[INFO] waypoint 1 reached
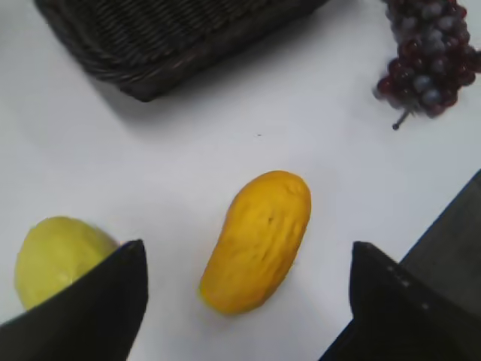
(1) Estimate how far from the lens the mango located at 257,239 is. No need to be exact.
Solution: About 250 millimetres.
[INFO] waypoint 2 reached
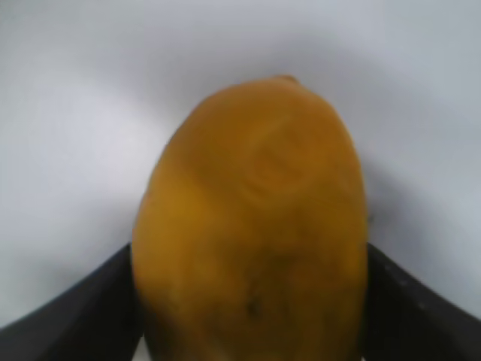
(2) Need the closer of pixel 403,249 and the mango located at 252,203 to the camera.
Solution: The mango located at 252,203 is nearer.
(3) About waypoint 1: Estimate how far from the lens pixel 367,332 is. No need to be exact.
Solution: I'd say 106 millimetres.
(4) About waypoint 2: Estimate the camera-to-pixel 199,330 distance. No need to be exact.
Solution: It's roughly 78 millimetres from the lens.
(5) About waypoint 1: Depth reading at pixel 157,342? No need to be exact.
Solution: Somewhere near 280 millimetres.
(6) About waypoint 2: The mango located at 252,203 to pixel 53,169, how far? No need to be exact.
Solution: I'd say 82 millimetres.
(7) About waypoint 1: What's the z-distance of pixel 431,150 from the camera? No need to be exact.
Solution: It's about 357 millimetres away.
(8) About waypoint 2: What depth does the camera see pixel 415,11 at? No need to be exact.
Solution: Roughly 127 millimetres from the viewpoint.
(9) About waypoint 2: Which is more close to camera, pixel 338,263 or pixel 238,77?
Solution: It looks like pixel 338,263 is nearer.
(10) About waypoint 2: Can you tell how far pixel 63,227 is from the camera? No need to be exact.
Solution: Roughly 130 millimetres.
